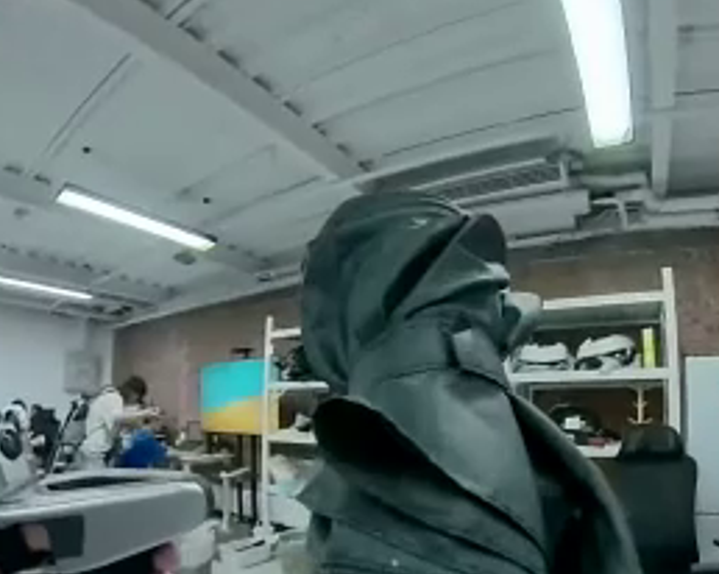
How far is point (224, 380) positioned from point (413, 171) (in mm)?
2788

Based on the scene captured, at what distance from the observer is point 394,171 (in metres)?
2.733

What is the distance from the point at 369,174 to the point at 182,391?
4050 mm

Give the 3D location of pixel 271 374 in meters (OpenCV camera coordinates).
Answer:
(-0.764, 0.728, 3.603)

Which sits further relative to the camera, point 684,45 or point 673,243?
point 673,243

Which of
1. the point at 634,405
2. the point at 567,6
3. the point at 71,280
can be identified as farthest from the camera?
the point at 71,280

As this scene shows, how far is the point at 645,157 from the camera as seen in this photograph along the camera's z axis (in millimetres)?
2426

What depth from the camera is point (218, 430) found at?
4201mm

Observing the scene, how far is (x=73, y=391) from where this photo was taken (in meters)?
5.733

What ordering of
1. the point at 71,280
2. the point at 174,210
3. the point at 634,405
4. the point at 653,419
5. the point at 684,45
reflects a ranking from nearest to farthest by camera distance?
the point at 684,45 → the point at 653,419 → the point at 634,405 → the point at 174,210 → the point at 71,280

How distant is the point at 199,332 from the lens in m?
5.387

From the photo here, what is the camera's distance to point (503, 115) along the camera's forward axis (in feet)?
7.937

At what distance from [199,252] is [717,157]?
4343 millimetres

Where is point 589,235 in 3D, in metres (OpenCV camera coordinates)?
(1.639, -0.438, 2.839)

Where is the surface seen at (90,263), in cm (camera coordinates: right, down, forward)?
(-330.5, -40.7, 505.9)

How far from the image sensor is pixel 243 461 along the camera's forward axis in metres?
4.209

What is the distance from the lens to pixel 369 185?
3154mm

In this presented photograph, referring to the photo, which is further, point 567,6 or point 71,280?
point 71,280

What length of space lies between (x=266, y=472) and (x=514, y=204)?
288.3 centimetres

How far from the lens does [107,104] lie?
2.482 metres

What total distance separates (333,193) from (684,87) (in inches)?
97.34

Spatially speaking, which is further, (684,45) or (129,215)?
(129,215)

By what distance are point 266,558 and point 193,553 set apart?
94.5 cm
